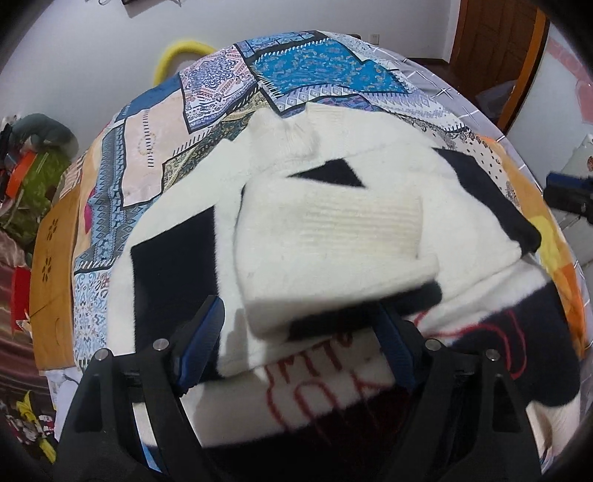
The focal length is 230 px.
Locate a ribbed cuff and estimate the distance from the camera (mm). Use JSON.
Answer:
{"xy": [333, 237], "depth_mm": 123}

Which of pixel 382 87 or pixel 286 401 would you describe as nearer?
pixel 286 401

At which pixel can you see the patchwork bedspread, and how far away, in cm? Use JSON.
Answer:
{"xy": [326, 67], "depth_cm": 38.9}

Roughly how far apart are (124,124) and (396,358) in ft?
2.165

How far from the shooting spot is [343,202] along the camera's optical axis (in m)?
0.128

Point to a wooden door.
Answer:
(496, 56)

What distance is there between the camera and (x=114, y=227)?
32.1 cm

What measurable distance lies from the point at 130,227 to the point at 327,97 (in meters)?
0.368

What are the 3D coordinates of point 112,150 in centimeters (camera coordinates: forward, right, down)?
(37.6, -43.8, -21.1)

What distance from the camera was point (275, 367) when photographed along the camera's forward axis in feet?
0.415

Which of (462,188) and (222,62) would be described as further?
(222,62)

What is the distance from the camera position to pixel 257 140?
205mm

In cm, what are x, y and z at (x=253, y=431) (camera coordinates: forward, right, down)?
(7.7, -2.0, 9.0)

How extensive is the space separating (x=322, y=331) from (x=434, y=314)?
0.077 meters

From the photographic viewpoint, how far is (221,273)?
0.162 metres

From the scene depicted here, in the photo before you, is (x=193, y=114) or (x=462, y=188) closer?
(x=462, y=188)

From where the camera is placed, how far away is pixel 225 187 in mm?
195

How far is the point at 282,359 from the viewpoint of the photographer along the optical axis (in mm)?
128

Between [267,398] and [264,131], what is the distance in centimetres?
21.7

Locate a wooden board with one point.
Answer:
(51, 267)

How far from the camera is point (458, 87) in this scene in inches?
46.91
